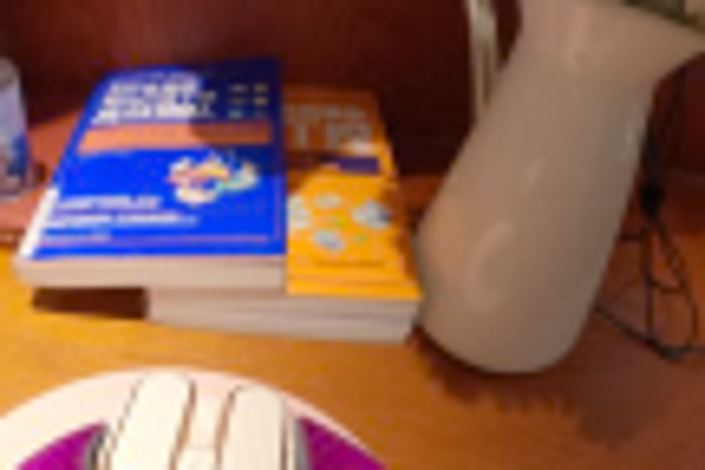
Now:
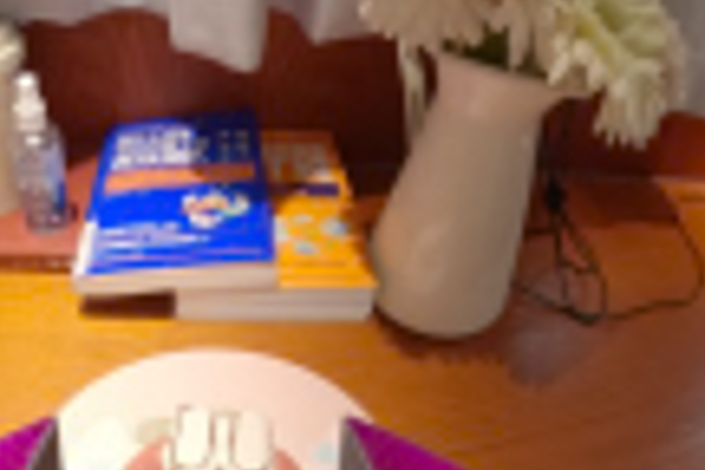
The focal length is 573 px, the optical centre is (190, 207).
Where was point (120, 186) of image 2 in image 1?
[98, 144]
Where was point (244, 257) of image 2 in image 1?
[242, 247]
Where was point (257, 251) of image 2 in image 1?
[261, 239]
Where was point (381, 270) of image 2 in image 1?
[428, 277]
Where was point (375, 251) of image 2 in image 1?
[422, 250]
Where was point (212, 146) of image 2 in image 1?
[220, 102]
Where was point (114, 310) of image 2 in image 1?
[73, 304]
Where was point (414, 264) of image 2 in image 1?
[473, 271]
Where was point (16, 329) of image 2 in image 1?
out of view
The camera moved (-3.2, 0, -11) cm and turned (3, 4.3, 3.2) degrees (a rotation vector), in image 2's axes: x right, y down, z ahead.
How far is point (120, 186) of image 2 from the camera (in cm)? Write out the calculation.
Match in image 1: (98, 144)
Lens distortion: small
Without the rotation = (98, 144) rotated by (-3, -4.3, -3.2) degrees = (51, 180)
Disparity in x = 51 - 120 = -69 px
Pixels from centre = 51 - 190 = -139 px
Depth = (focal length * move right - pixels from centre * move ahead) / disparity = (573 * (-3.2) - (-139) * (-11)) / (-69) = (-1833.6 - 1529) / (-69) = -3362.6 / (-69) = 48.7 cm
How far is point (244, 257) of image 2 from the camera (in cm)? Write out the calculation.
Match in image 1: (242, 247)
Lens distortion: small
Without the rotation = (242, 247) rotated by (-3, -4.3, -3.2) degrees = (202, 275)
Disparity in x = 202 - 244 = -42 px
Pixels from centre = 202 - 190 = 12 px
Depth = (focal length * move right - pixels from centre * move ahead) / disparity = (573 * (-3.2) - 12 * (-11)) / (-42) = (-1833.6 - (-132)) / (-42) = -1701.6 / (-42) = 40.5 cm
